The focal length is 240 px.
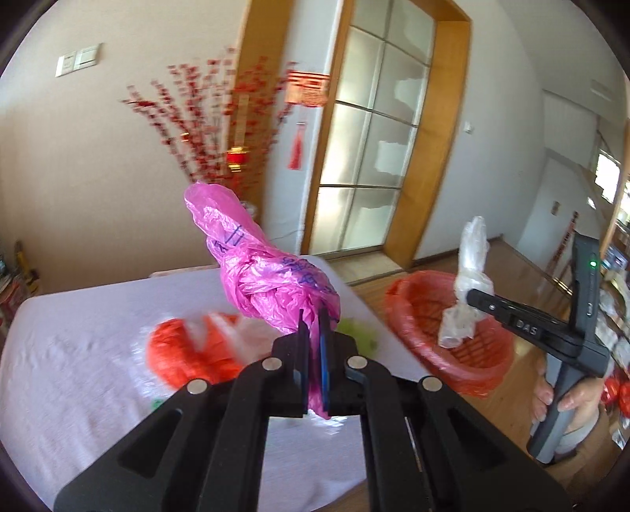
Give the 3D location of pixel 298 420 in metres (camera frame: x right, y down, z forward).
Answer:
(-0.016, 0.180, 0.223)

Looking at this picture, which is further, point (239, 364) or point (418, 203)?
point (418, 203)

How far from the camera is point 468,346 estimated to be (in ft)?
1.570

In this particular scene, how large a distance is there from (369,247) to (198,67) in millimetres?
1722

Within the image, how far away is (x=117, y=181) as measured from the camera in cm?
60.4

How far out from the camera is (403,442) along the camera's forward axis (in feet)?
0.133

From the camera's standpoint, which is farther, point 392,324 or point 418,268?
point 418,268

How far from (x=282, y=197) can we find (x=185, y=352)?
86.2 cm

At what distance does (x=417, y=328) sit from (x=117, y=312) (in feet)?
1.597

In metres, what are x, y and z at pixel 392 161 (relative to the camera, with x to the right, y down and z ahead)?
(0.561, -0.685, 1.562)

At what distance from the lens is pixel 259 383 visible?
64 millimetres

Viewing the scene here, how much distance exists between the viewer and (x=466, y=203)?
6.056 ft

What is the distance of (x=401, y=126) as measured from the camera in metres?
1.420

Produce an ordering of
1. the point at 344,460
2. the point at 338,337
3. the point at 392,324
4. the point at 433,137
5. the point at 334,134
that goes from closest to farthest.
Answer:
the point at 338,337 → the point at 344,460 → the point at 392,324 → the point at 334,134 → the point at 433,137

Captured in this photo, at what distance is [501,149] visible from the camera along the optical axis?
1.753 meters

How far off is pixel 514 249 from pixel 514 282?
154.9 centimetres

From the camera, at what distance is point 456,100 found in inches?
44.35

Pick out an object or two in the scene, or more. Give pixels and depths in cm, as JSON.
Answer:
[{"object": "pink bag", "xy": [272, 275], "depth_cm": 11.8}]
